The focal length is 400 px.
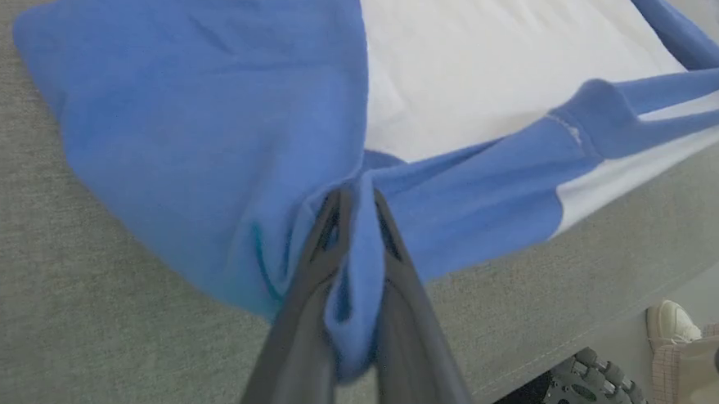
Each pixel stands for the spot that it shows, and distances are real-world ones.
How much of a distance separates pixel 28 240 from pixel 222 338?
0.076m

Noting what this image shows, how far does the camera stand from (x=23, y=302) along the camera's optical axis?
0.416 ft

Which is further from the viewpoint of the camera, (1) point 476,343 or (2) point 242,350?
(1) point 476,343

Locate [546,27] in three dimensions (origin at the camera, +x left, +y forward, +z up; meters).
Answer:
(-0.133, 0.279, 0.124)

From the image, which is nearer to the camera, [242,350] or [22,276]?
[22,276]

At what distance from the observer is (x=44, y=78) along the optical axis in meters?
0.134

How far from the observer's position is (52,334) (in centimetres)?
13.0

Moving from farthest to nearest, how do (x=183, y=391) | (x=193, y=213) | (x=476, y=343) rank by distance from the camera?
(x=476, y=343) > (x=183, y=391) > (x=193, y=213)

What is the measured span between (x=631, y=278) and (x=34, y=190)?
1.110ft

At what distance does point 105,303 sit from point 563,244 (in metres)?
0.247

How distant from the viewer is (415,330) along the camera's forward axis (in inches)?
2.71

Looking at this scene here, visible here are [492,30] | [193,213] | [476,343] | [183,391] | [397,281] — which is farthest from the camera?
[492,30]

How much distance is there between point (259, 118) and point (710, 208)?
406 mm

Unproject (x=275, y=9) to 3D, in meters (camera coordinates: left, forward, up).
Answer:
(0.038, 0.173, 0.087)

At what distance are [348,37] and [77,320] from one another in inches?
6.25

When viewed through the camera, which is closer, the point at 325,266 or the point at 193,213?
the point at 325,266

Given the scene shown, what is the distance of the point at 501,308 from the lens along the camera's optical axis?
0.225 m

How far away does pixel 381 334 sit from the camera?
72mm

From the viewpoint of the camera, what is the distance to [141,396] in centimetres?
14.2

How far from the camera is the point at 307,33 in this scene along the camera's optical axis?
17.6 centimetres

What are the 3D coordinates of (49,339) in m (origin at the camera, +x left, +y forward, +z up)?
(0.104, 0.130, -0.047)

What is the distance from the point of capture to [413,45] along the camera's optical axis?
0.217 metres

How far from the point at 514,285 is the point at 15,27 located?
0.260 meters
